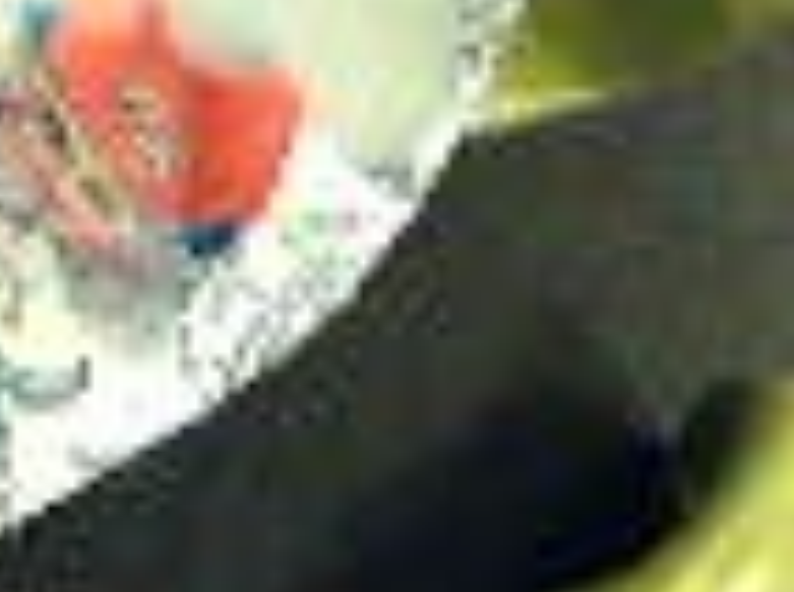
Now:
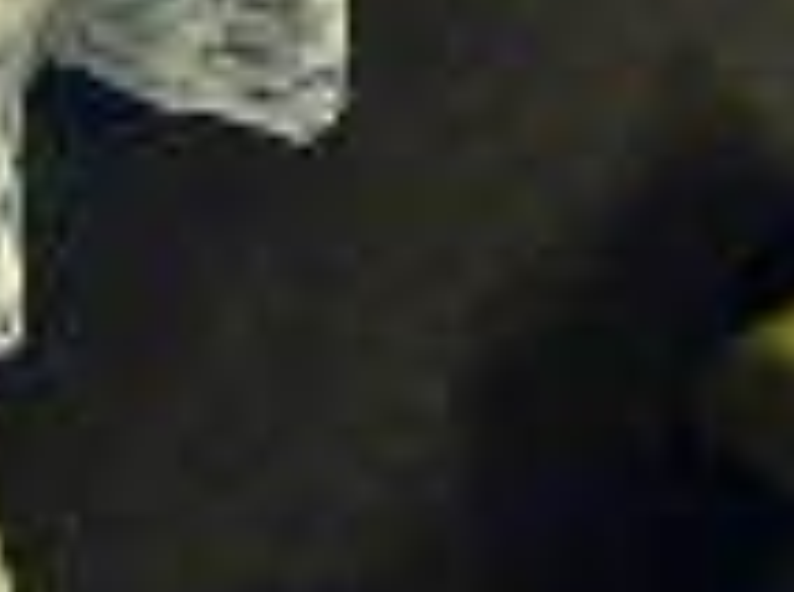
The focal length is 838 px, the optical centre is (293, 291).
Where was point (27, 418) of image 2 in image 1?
out of view
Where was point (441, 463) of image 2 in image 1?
out of view
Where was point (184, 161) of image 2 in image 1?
hidden
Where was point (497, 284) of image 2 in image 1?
[360, 491]
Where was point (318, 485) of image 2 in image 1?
out of view
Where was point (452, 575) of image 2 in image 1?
out of view
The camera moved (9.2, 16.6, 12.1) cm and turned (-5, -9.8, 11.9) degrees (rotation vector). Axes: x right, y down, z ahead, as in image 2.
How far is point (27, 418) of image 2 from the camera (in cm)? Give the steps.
In image 1: out of view, so can't triangulate
Depth by eye ≈ 105.4 cm
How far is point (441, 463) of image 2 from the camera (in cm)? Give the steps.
In image 1: out of view, so can't triangulate
Depth by eye ≈ 118.0 cm
